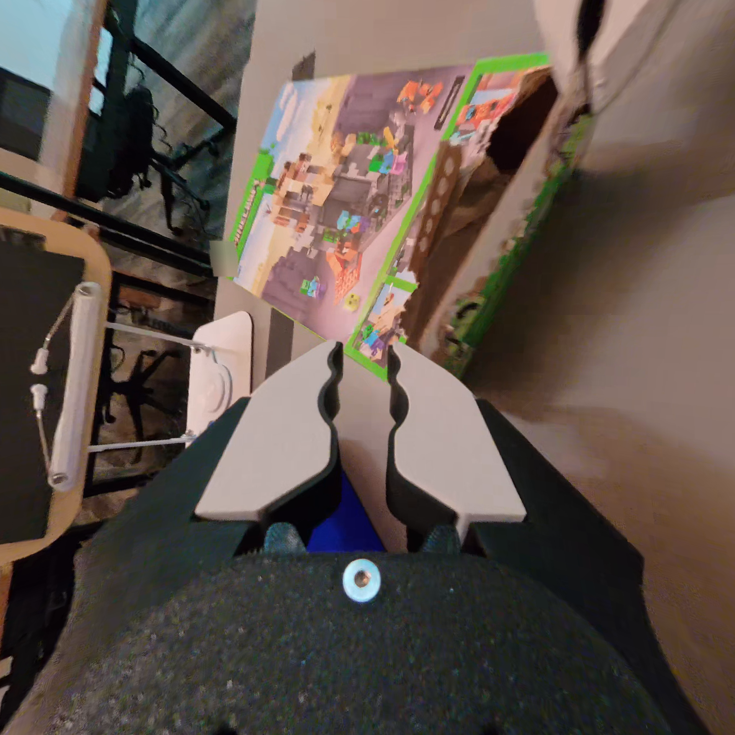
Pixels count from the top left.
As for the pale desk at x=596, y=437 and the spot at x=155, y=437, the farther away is the spot at x=155, y=437.
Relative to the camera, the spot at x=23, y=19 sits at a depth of 305.7 centimetres.
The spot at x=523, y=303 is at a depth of 23.5 centimetres.
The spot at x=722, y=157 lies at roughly 18.1 centimetres from the camera.
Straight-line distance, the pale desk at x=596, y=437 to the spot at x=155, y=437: 254.8 centimetres.
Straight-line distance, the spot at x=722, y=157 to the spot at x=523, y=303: 12.9 centimetres.
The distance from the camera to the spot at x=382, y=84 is 22.0 centimetres.
